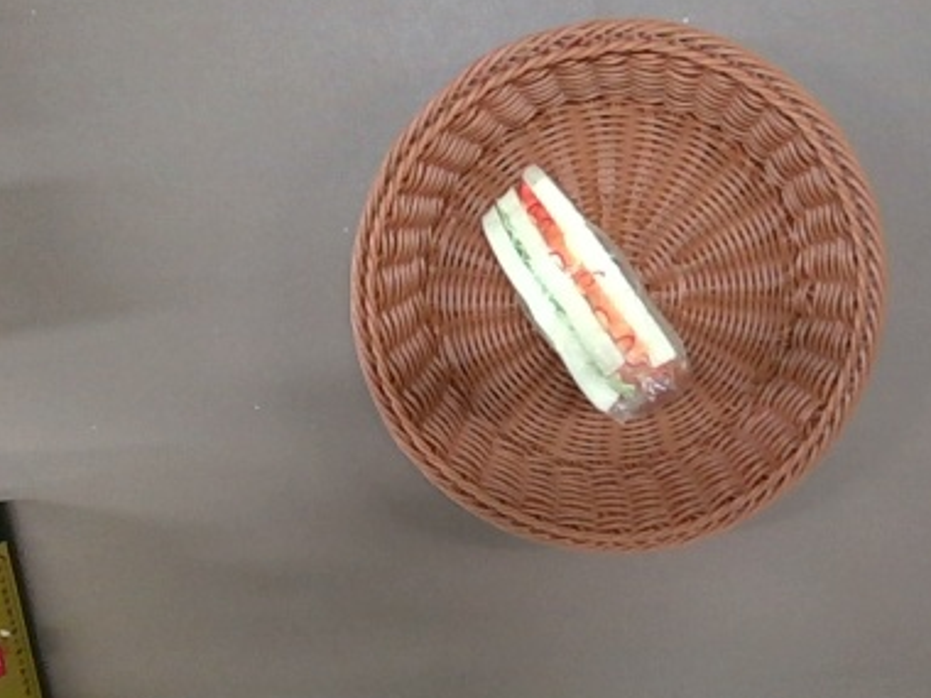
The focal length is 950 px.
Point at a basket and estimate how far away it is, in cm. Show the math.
Position in the image: (743, 157)
Endpoints: (351, 285), (883, 285)
Apparent size = 883 - 351 = 532 px
Physical size ≈ 29.0 cm
Distance from the camera = focal length * physical size / apparent size = 950 * 29.0 / 532 = 51.8 cm
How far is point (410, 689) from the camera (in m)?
0.645
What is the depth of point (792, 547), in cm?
61.9
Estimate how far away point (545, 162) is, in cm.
54.2
